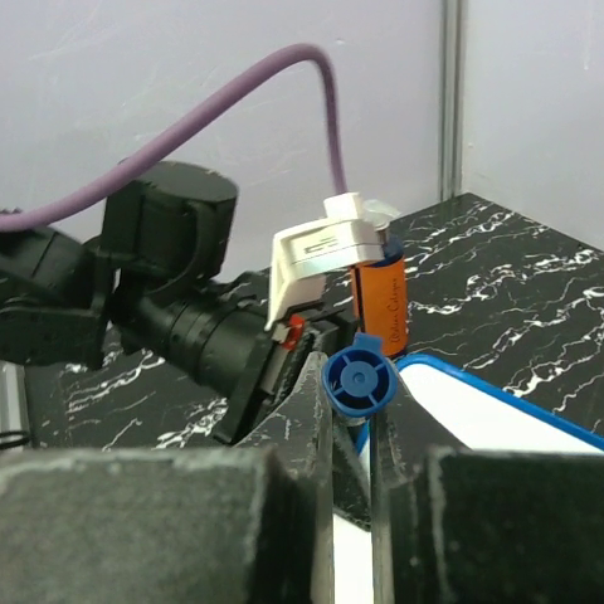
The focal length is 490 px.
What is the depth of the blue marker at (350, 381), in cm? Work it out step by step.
Physical size ≈ 1.4 cm
Opposite edges: (328, 393), (389, 362)
Size in the image = √((389 - 328)² + (393 - 362)²) = 68 px
Depth = focal length × physical size / size in the image = 490 × 1.4 / 68 = 10.1 cm
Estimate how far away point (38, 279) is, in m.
0.246
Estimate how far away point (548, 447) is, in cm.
25.8
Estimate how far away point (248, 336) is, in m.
0.277
